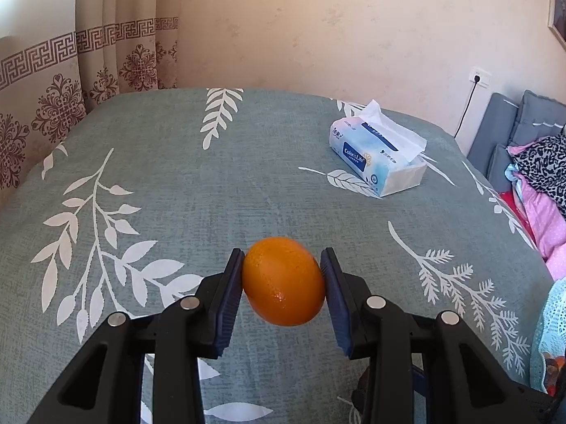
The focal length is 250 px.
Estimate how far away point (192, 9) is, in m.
0.762
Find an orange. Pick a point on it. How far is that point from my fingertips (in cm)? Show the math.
Where the fingertips would meet: at (282, 256), depth ≈ 13.1 cm
Orange: at (281, 275), depth ≈ 10.3 cm
Forward = object depth - fingertip depth = 10.3 - 13.1 = -2.8 cm
Right of the fingertips ≈ 0.0 cm
Down from the fingertips ≈ 0.1 cm
Distance = √(forward² + right² + down²) = √((-2.8)² + 0.0² + 0.1²) = 2.8 cm
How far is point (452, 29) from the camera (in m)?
0.839
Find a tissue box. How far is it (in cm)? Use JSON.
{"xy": [386, 167], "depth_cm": 28.3}
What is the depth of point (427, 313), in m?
0.190
